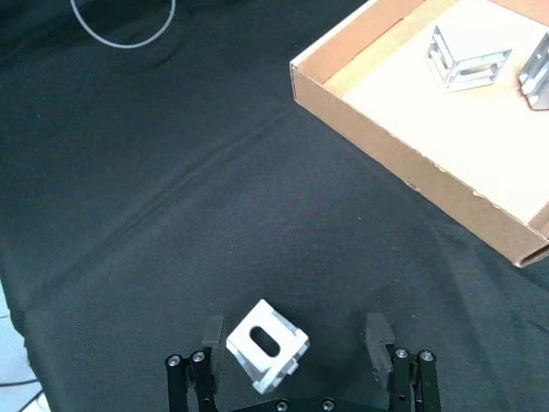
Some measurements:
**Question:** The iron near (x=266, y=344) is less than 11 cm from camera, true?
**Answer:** No

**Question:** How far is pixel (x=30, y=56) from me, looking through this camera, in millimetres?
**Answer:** 356 mm

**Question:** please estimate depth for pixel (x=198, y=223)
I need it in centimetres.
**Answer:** 25.3 cm

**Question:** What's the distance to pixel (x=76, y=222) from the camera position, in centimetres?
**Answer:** 26.5 cm

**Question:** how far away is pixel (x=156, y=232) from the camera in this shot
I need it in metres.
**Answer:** 0.254 m

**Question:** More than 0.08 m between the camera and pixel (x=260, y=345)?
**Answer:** Yes

